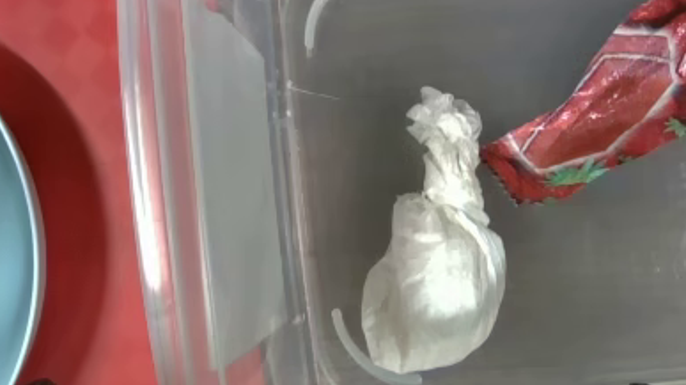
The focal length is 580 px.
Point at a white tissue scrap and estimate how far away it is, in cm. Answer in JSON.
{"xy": [438, 272], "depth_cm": 16.2}
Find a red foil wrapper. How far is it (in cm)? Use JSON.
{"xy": [683, 50], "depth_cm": 18.2}
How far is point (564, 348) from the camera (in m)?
0.197
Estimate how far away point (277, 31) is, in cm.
20.4
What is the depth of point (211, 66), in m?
0.130
